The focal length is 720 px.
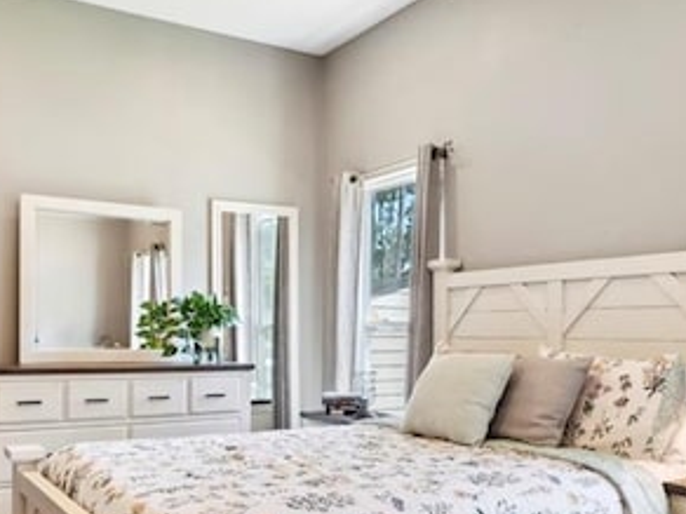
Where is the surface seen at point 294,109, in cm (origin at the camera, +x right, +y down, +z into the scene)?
(-35, -101, 518)

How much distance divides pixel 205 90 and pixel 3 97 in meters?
1.25

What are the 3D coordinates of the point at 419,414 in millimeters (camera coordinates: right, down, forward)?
(318, 671, 3022)

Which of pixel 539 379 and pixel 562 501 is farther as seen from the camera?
pixel 539 379

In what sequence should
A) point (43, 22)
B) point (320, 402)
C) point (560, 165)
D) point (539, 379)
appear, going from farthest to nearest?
point (320, 402) > point (43, 22) > point (560, 165) > point (539, 379)

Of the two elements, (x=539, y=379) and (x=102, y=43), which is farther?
(x=102, y=43)

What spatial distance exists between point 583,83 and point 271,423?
112 inches

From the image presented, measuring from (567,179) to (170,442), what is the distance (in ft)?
7.08

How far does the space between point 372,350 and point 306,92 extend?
1.88 m

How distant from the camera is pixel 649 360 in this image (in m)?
2.91

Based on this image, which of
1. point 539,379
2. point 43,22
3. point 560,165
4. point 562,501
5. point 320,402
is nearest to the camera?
point 562,501

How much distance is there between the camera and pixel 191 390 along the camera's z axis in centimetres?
398

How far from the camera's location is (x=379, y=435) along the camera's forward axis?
9.77 ft

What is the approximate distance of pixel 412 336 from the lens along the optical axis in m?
4.10

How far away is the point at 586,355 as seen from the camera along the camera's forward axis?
3206 mm

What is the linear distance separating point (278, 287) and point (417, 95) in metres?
1.55

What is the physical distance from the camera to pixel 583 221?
3.40m

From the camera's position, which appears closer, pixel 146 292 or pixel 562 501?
pixel 562 501

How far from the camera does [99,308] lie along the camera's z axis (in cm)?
423

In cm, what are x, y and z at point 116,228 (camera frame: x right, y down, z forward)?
(-139, -16, 438)

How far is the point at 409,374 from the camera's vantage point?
4.12 m

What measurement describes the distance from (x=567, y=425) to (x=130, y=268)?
8.99ft

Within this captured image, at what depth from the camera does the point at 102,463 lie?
2.19 meters
